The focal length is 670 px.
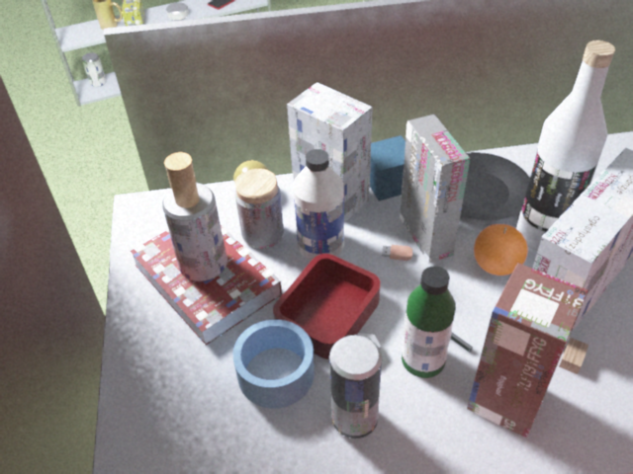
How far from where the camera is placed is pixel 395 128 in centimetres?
144.3

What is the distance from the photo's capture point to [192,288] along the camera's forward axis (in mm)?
883

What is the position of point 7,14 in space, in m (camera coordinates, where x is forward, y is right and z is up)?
(3.190, -1.462, 1.055)

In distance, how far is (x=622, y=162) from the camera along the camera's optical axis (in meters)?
0.825

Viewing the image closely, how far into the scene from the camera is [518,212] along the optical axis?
97.9 cm

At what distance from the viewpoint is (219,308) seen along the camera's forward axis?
859mm

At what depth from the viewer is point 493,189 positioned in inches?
40.70

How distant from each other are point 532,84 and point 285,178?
0.647 metres

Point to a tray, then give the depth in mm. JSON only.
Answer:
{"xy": [329, 301], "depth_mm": 896}

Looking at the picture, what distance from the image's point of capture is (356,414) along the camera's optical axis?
71.8cm

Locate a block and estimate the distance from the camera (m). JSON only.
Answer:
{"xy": [574, 355], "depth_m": 0.809}

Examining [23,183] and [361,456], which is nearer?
[361,456]

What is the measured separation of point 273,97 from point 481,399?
79.1cm

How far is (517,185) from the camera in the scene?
1.028 meters

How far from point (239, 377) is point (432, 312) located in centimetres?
23.5

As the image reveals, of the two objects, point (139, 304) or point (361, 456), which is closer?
point (361, 456)

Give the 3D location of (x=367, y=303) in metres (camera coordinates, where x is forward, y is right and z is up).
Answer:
(0.851, 0.064, -0.084)

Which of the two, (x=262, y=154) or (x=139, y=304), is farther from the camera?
(x=262, y=154)

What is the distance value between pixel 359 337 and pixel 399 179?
0.375 meters
